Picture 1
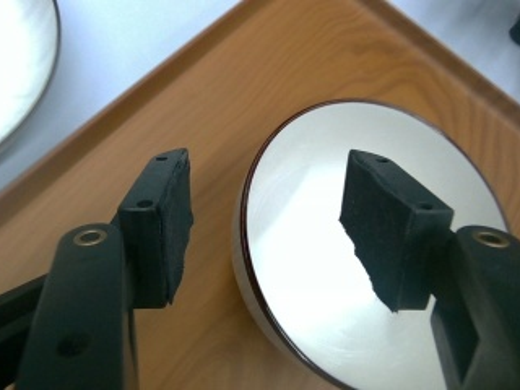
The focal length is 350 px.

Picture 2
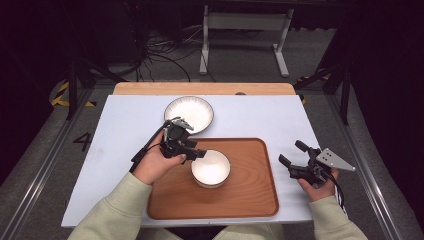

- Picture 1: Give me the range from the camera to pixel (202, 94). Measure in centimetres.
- I'd estimate 20.9 cm.
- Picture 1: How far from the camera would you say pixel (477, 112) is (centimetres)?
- About 27.3 cm from the camera.
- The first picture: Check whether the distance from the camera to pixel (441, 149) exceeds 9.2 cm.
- Yes
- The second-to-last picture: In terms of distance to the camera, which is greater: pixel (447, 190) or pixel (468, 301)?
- Pixel (447, 190) is further away.
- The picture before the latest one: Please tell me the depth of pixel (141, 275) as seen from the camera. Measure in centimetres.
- I'd estimate 8.2 cm.
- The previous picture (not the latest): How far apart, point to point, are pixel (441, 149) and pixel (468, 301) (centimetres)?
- Just about 11.2 cm.
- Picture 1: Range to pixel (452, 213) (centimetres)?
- That's 8.1 cm.
